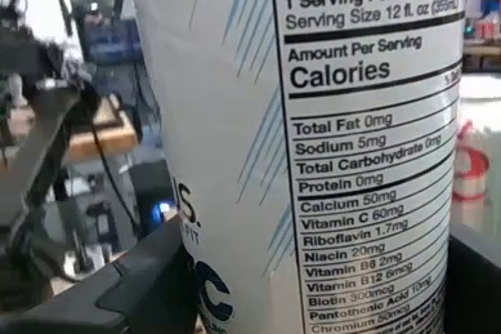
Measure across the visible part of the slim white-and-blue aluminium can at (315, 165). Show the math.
Real size: about 4.8 cm
Edges: (169, 165), (452, 165)
Apparent size = 452 - 169 = 283 px
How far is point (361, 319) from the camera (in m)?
0.069
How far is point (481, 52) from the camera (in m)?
2.872
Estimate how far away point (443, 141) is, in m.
0.067
